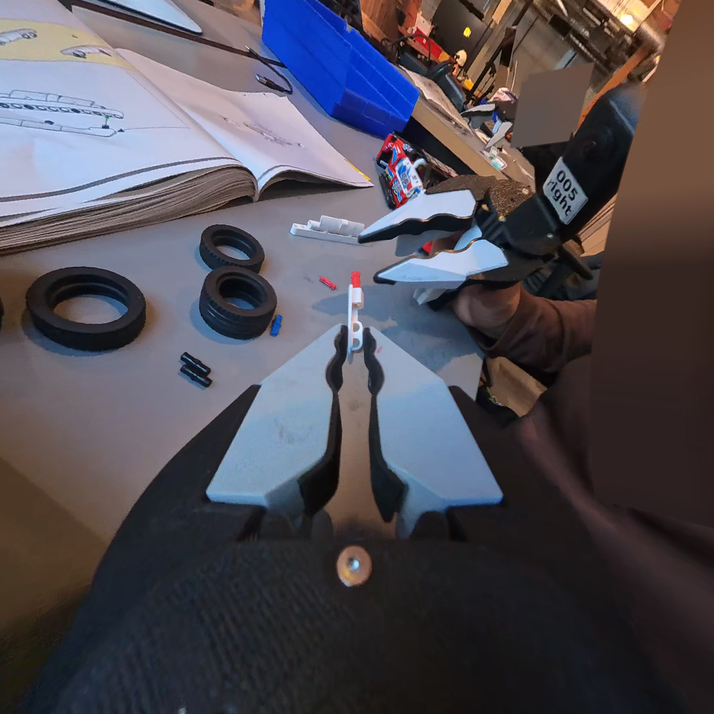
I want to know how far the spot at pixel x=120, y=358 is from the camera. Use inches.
approx. 5.8 in
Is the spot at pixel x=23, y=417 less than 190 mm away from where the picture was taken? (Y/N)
Y
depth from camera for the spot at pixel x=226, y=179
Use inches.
approx. 9.1 in
